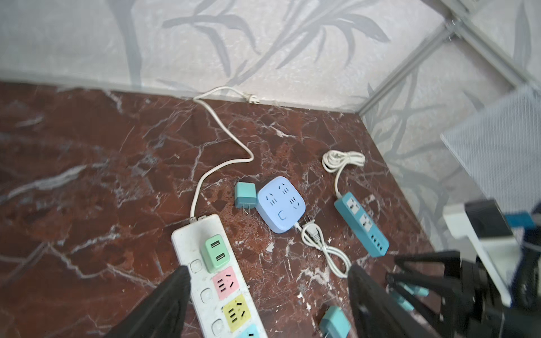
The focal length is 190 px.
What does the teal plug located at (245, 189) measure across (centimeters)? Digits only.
4.4

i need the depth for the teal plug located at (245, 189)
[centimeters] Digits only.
39.2

